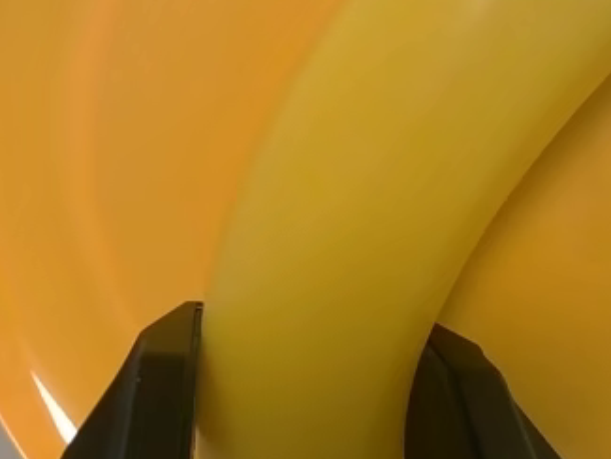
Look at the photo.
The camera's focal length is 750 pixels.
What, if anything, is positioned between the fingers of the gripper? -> A curved yellow object resembling a banana.
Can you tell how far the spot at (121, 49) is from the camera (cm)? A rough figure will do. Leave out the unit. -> 14
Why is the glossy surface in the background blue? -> The glossy surface in the background is orange, not blue.
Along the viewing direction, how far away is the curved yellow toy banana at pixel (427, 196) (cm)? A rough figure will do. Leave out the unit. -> 10
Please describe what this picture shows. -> The picture is a close-up of a smooth, curved yellow object resembling a banana between two dark gripper fingers, against a glossy orange surface.
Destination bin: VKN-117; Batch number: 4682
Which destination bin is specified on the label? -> The specified destination bin is VKN-117.
